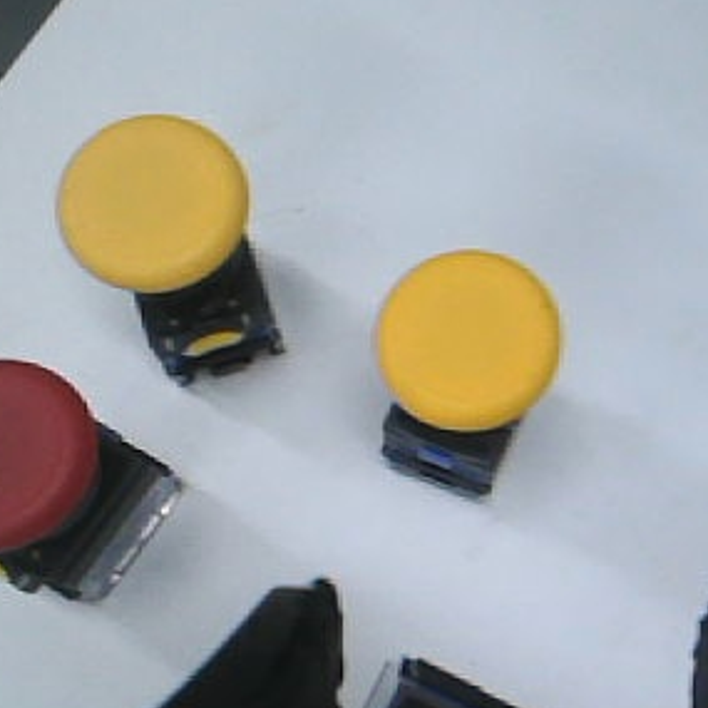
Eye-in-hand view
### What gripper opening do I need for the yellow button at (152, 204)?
3.7 cm.

